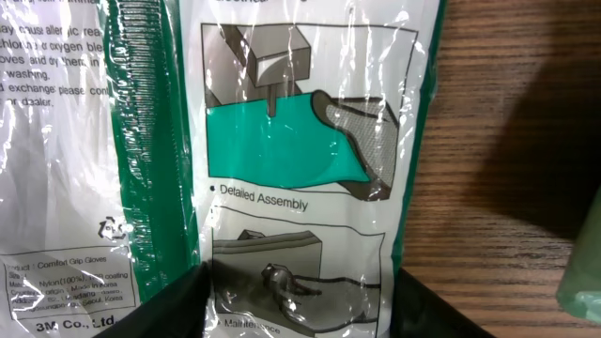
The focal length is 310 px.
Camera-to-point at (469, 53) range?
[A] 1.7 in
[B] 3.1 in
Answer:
B
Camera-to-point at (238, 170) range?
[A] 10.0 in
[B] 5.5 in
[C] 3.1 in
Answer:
C
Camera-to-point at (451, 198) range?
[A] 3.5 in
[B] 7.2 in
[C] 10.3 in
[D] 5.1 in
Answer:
A
